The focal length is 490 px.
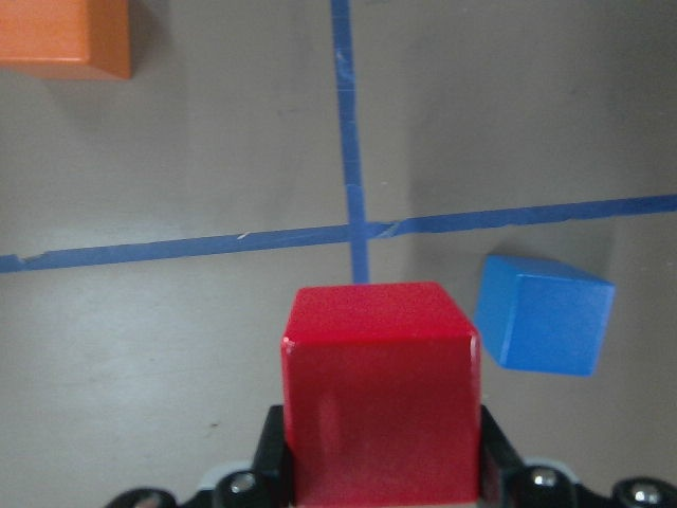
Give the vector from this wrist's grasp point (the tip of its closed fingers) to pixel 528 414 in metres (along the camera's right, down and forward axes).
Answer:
(0.103, 0.041, 0.143)

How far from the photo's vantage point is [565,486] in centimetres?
10.6

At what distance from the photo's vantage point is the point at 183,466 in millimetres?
299

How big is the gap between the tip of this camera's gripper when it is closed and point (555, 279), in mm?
127

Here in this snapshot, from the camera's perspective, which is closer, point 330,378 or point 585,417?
point 330,378

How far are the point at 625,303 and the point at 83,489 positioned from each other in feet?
1.144

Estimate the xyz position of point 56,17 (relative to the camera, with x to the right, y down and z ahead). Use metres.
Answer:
(-0.123, -0.099, 0.207)

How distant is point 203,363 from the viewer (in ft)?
0.943

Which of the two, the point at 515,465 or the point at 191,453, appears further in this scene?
the point at 191,453

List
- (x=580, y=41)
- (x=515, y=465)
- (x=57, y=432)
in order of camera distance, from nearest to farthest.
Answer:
(x=515, y=465), (x=580, y=41), (x=57, y=432)

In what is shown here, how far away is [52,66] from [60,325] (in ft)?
0.467

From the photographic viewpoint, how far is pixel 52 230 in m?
0.270

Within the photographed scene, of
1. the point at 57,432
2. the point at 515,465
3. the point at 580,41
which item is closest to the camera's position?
the point at 515,465

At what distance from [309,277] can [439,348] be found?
0.166 meters

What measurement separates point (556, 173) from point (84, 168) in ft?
0.857

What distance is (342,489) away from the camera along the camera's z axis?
0.126 meters

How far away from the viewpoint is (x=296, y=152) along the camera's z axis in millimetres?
268

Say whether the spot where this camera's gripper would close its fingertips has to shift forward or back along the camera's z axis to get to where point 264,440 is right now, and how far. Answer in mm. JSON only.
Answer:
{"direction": "back", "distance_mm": 27}

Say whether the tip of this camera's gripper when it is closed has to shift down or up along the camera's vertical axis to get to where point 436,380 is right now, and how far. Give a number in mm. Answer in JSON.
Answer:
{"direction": "up", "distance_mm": 28}

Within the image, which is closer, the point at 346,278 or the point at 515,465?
the point at 515,465

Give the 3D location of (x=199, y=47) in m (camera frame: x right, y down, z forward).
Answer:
(-0.076, -0.107, 0.256)

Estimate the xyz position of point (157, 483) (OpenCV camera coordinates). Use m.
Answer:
(-0.116, 0.143, 0.300)

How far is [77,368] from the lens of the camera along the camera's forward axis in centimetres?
28.5

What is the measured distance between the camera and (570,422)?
30.5cm

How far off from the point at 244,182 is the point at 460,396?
18.5cm

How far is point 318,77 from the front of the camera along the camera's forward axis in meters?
0.261

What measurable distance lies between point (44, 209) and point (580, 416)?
13.31 inches
